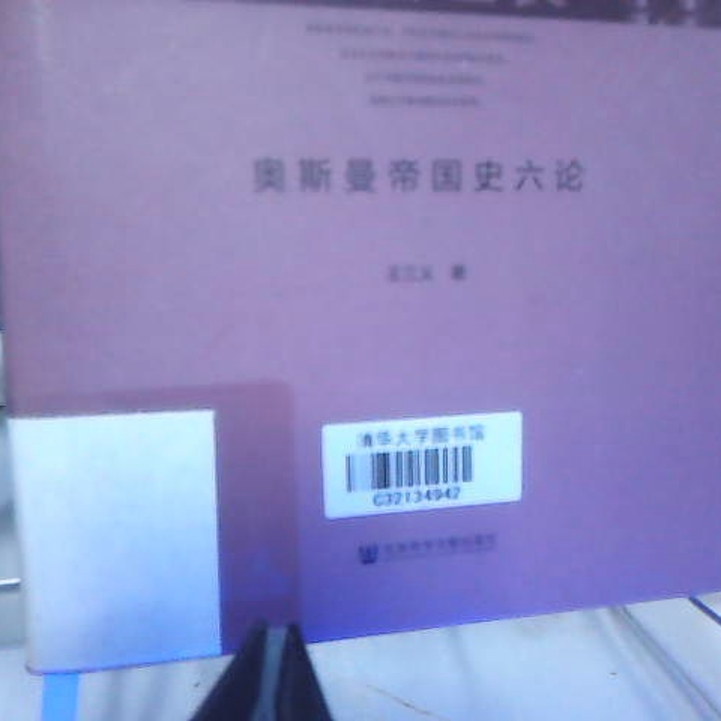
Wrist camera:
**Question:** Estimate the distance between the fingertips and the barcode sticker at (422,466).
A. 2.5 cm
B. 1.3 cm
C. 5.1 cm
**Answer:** C

